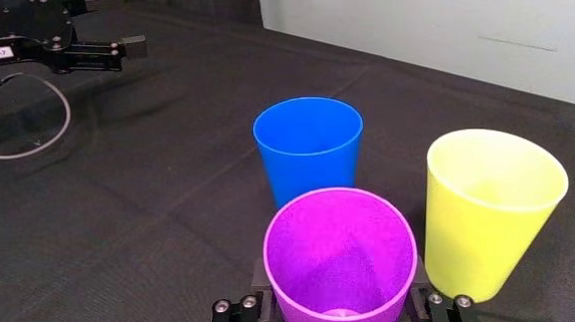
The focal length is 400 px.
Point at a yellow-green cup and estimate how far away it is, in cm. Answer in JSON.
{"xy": [496, 184], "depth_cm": 22.3}
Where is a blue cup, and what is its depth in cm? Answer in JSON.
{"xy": [308, 135], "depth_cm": 26.8}
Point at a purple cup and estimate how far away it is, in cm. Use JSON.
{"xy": [340, 248], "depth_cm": 18.6}
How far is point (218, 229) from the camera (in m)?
0.277
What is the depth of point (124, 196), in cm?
31.2
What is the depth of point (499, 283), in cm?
21.2
